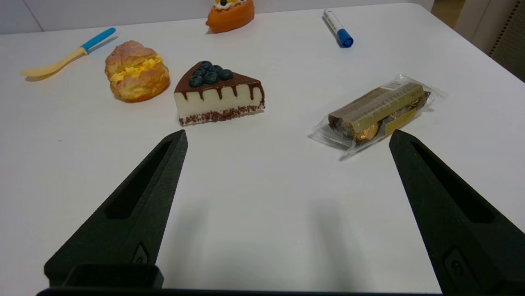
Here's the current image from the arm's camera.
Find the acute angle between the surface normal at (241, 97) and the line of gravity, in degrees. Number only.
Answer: 90
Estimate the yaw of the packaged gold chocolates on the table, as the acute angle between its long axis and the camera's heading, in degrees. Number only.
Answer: 64
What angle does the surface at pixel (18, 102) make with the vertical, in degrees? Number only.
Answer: 90
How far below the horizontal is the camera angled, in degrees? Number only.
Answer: 44
